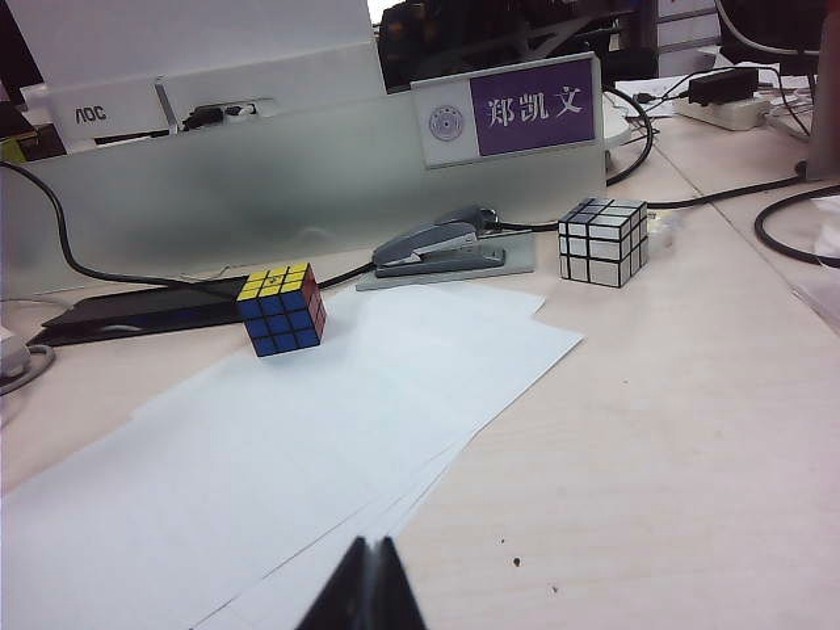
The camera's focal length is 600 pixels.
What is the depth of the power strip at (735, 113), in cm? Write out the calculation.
Physical size ≈ 12.7 cm
Edge pixels: (681, 115), (767, 113)
Size in pixels = √((767 - 681)² + (115 - 113)²) = 86 px
Depth = focal length · physical size / size in pixels = 600 · 12.7 / 86 = 88.6 cm
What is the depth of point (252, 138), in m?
0.649
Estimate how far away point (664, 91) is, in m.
1.069
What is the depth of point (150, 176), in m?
0.680
